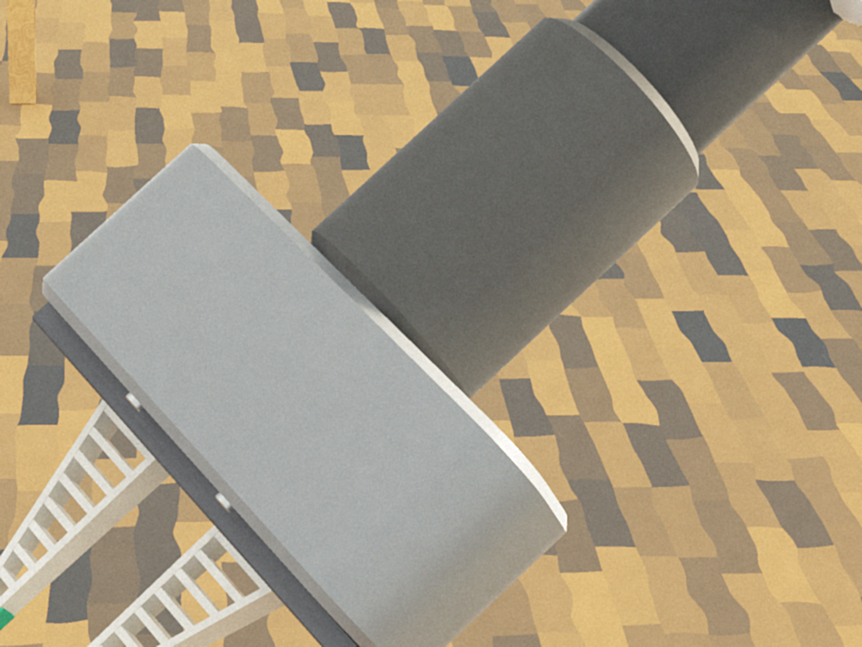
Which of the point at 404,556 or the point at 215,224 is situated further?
the point at 215,224

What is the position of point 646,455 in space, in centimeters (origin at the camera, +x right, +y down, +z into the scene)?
(27.8, 17.0, 277.3)

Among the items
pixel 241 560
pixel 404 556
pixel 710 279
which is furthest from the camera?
pixel 710 279

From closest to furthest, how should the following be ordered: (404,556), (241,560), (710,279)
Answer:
(404,556) → (241,560) → (710,279)

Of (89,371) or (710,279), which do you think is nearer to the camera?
(89,371)

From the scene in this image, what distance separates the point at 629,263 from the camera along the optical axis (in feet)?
10.880

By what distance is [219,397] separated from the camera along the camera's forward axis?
18.06 inches

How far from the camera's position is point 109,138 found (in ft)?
12.011

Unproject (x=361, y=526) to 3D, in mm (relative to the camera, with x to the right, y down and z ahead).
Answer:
(-14, 41, 437)

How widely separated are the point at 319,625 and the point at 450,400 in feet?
0.177

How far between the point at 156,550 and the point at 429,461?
6.889ft

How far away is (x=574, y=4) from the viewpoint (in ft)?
14.771

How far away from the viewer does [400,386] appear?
1.469 feet

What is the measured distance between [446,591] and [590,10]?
137 millimetres

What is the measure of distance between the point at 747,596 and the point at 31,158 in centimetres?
159.9

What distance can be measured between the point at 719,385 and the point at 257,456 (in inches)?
100.35

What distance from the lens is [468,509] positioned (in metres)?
0.437

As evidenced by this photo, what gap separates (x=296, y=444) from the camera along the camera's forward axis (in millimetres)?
449

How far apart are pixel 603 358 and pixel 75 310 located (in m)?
2.560

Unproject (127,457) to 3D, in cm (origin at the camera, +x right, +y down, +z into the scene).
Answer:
(-37.9, 16.8, 269.0)

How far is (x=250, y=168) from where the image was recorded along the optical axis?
3577 millimetres

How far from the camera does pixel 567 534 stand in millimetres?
2586

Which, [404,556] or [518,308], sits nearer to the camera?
[404,556]
